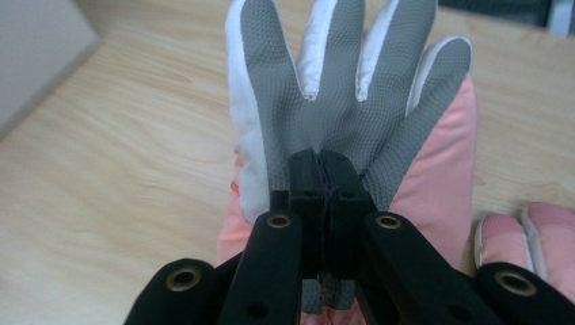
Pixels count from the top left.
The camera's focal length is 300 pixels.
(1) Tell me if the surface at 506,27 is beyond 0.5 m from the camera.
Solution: No.
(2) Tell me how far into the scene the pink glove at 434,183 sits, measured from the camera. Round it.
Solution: About 0.10 m.
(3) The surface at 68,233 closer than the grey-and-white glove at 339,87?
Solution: No.
